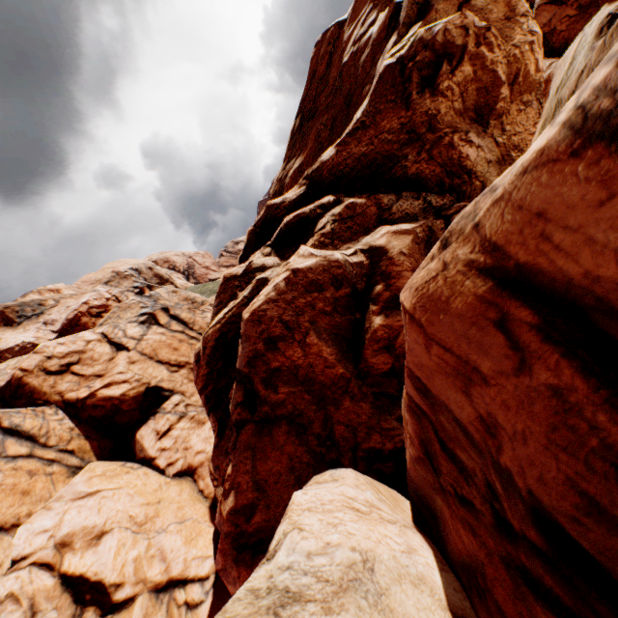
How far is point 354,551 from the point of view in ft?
12.7

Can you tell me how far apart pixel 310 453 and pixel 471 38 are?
1333 centimetres

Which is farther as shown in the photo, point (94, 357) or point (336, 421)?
point (94, 357)

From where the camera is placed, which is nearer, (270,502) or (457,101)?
(270,502)

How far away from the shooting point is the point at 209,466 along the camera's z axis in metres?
17.4

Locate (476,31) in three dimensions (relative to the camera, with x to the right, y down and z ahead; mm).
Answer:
(5244, -8690, 9672)

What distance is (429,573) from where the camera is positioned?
4.08m

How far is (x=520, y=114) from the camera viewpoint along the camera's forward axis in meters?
11.7

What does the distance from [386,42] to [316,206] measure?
8.51 metres

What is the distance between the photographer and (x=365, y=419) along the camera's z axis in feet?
25.5

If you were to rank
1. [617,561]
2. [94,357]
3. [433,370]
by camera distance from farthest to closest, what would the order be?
1. [94,357]
2. [433,370]
3. [617,561]

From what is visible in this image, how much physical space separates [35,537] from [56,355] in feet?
41.9

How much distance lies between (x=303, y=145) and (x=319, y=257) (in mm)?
13113

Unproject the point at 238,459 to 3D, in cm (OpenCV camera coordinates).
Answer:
(-187, 396, 814)

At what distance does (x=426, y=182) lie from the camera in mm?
10789

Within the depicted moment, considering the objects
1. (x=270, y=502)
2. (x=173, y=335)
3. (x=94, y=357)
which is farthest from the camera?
(x=173, y=335)

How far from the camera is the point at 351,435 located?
305 inches

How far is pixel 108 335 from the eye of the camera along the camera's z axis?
84.9ft

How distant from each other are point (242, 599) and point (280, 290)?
5.64 metres

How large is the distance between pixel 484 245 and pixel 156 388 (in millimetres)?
24784

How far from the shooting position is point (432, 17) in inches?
442

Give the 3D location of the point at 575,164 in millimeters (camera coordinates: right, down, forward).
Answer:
(2489, -1350, 2891)

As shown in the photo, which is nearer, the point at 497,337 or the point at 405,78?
the point at 497,337
